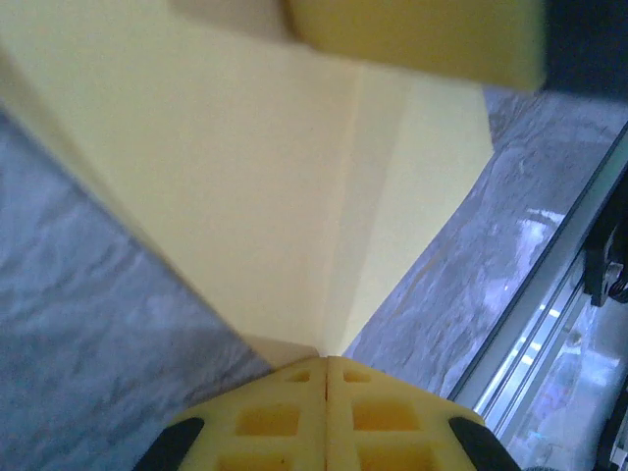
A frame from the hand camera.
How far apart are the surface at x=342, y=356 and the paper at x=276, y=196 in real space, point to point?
It's about 4.8 cm.
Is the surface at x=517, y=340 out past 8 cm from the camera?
Yep
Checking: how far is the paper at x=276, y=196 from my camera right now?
About 7.3 cm.
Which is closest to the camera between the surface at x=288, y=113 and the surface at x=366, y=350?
The closer one is the surface at x=288, y=113.
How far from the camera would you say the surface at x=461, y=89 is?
Its depth is about 10.4 cm.
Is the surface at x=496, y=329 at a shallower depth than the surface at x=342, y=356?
Nope
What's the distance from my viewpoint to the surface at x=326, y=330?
Roughly 9.1 cm.
